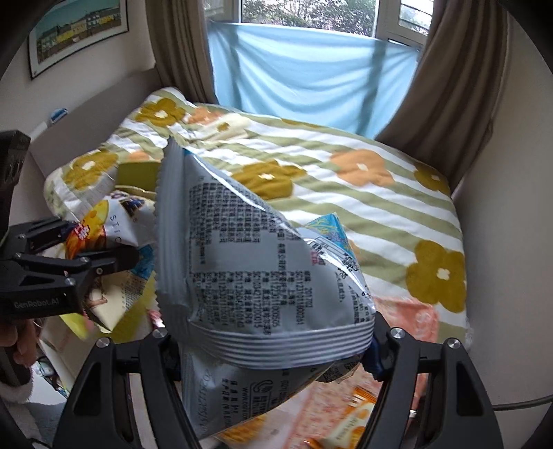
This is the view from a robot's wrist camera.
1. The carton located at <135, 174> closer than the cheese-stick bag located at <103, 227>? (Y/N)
N.
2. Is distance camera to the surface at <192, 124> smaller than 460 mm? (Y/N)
N.
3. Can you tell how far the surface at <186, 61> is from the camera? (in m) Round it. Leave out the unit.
0.93
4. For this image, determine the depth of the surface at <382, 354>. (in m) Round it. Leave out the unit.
0.07
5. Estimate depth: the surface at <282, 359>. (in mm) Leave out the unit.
60
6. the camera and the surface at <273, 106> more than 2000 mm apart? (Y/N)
N.
